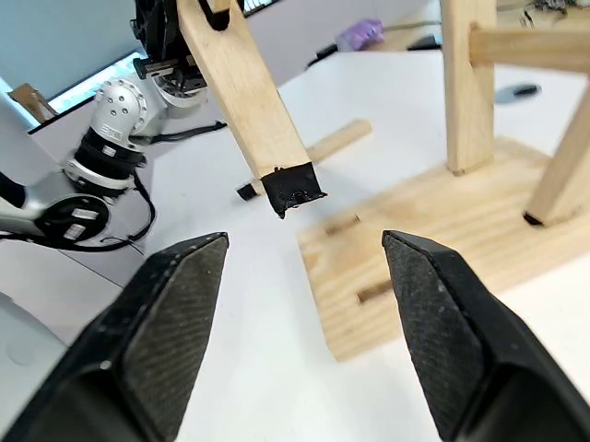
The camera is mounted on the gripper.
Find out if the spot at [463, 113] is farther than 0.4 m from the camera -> Nope.
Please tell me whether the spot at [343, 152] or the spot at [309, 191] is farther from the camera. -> The spot at [343, 152] is deeper.
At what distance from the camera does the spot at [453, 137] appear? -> Looks like 0.253 m.
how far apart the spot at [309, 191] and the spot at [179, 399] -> ~0.142 m
